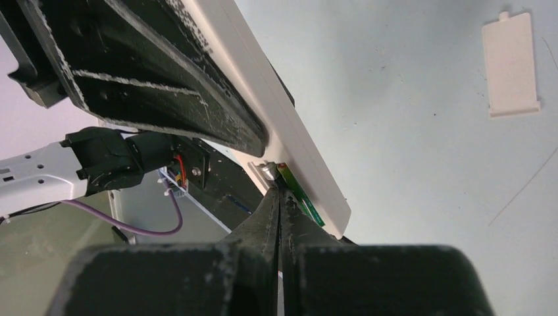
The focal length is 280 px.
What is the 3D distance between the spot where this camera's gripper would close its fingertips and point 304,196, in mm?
16

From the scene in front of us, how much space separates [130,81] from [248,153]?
0.055 meters

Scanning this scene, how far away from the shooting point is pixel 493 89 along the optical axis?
0.620 ft

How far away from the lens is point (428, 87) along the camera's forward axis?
214 mm

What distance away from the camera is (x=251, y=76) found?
10.8 centimetres

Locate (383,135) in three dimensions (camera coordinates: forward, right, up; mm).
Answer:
(248, 90, 20)

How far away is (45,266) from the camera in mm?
1440

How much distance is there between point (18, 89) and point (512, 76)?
74.5 centimetres

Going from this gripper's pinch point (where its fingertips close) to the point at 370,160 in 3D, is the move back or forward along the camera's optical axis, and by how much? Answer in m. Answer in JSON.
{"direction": "forward", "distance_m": 0.115}

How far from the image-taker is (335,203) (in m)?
0.149

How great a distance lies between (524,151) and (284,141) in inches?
6.95

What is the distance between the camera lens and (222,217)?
0.448 m

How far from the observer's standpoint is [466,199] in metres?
0.222

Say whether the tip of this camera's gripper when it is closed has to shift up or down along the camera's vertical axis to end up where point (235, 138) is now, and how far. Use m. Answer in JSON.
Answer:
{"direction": "up", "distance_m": 0.026}

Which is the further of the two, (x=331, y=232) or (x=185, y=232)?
(x=185, y=232)

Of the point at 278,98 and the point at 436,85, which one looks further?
the point at 436,85

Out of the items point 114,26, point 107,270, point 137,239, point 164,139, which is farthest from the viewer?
point 137,239

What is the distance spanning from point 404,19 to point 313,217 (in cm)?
16.7

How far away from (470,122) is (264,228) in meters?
0.190

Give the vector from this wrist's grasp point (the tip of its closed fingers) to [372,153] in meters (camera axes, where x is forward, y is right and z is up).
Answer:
(0.111, 0.085, 0.022)

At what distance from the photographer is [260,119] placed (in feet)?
0.378

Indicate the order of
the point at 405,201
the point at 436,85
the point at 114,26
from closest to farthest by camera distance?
the point at 114,26 < the point at 436,85 < the point at 405,201

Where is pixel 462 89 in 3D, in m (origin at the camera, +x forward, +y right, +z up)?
(0.200, 0.130, 0.050)

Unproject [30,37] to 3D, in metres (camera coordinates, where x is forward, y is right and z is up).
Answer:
(0.102, -0.091, 0.044)

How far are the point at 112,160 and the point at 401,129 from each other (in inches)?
14.16

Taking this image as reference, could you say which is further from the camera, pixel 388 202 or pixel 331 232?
pixel 388 202

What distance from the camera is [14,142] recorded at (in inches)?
22.40
